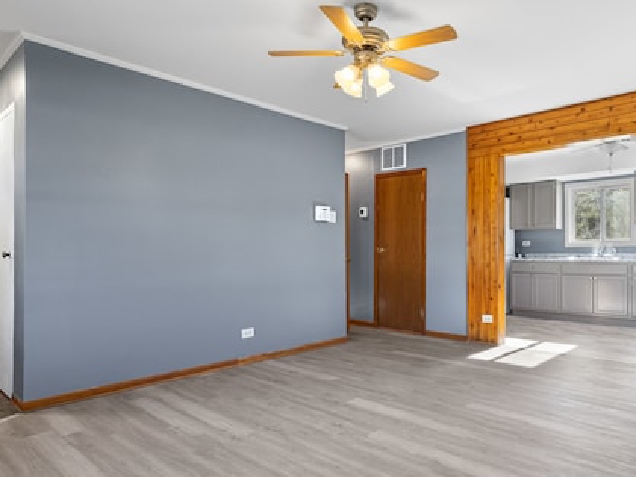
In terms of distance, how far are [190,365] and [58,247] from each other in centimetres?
145

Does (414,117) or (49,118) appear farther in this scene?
(414,117)

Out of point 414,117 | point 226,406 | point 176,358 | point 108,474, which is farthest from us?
point 414,117

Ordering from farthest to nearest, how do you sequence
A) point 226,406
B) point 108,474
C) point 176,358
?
point 176,358 → point 226,406 → point 108,474

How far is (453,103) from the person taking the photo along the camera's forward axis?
4.45 m

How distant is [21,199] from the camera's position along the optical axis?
11.4ft

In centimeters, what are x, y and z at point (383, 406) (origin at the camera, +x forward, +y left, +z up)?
(314, -48, -119)

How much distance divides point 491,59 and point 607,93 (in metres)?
1.45

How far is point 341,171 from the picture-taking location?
18.3 feet

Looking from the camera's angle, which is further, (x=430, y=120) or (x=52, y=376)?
(x=430, y=120)

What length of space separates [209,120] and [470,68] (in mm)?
2383

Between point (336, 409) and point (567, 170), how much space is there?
577 centimetres

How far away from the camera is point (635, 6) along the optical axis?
8.50 feet

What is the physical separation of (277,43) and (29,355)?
110 inches

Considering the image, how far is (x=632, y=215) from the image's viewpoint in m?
6.67

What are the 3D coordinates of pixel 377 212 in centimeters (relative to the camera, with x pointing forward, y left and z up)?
(635, -87, 36)

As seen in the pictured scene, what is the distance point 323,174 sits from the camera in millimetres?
5380

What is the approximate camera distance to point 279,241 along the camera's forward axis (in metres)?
4.91

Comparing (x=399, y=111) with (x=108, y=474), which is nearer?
(x=108, y=474)

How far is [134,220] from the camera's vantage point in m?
3.89

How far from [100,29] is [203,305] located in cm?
228

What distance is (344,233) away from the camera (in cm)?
561

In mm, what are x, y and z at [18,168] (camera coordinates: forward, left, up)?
(3543, 2089, 490)
